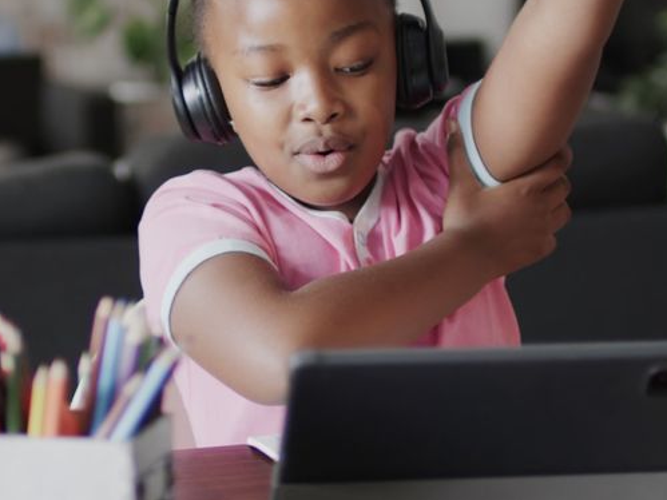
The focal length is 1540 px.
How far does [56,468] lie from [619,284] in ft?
5.55

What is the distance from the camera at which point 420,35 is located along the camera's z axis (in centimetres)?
104

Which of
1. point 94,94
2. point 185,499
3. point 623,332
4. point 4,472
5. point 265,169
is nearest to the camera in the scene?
point 4,472

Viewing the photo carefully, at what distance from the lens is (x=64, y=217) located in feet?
6.61

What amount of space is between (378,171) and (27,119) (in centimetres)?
306

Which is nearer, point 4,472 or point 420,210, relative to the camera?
point 4,472

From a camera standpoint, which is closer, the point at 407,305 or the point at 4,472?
the point at 4,472

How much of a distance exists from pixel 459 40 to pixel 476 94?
3975 mm

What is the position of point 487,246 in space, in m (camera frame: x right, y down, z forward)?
(0.10, 0.00, 0.96)

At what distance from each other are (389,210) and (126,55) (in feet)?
14.6

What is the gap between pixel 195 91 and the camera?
1.06 metres

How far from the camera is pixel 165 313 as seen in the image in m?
0.94

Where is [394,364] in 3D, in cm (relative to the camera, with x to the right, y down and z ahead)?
(3, 5, 64)

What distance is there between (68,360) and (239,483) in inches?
48.2

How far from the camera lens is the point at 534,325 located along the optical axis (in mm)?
2212

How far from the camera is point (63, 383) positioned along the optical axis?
0.62m

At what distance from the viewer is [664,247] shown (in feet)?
7.29

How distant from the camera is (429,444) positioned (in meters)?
0.69

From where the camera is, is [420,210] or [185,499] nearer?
[185,499]

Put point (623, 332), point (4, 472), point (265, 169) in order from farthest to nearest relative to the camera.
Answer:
1. point (623, 332)
2. point (265, 169)
3. point (4, 472)

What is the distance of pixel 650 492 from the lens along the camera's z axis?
0.72 metres

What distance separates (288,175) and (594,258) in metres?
1.26

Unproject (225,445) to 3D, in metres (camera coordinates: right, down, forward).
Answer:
(-0.07, 0.12, 0.96)
